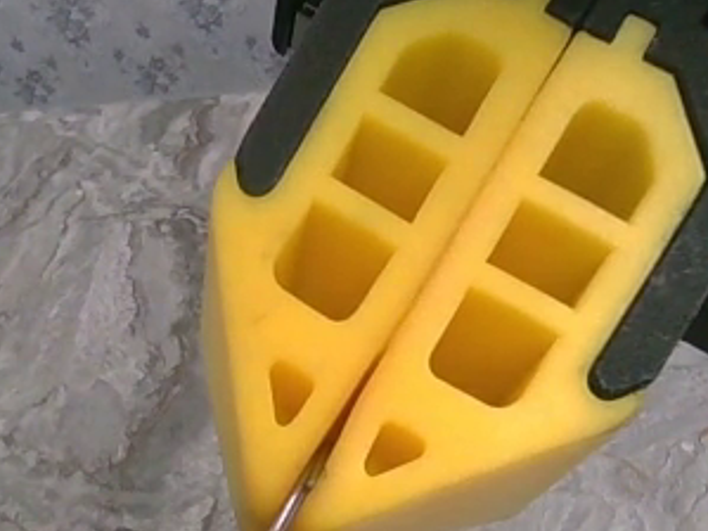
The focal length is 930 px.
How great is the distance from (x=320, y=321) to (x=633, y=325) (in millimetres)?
32

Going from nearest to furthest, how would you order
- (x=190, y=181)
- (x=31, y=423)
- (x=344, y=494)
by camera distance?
(x=344, y=494)
(x=31, y=423)
(x=190, y=181)

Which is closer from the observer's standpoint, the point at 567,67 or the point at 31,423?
the point at 567,67

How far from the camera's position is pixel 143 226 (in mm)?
603

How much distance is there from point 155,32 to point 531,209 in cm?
72.2

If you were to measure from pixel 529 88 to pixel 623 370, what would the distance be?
0.107 feet

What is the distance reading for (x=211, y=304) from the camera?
10.5 cm

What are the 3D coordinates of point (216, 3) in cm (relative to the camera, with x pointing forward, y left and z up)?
(75.3, 11.0, 20.4)

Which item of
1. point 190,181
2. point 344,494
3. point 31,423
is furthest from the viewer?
point 190,181

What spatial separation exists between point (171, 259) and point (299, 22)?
1.414 feet

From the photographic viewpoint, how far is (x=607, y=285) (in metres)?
0.101

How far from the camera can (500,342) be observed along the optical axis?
0.102 metres

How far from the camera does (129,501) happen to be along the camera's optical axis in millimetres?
441

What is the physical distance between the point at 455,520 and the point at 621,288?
0.104ft

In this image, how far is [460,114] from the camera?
11.6cm

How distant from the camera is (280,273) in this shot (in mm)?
105

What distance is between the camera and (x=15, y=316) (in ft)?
1.821

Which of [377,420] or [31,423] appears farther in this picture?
[31,423]

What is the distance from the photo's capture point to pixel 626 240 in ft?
0.336

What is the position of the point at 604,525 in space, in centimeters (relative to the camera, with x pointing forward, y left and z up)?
(40.5, -10.8, -11.2)

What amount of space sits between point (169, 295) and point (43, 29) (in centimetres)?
35.2

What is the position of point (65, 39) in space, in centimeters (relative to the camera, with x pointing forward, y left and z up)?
(78.6, 24.4, 19.0)
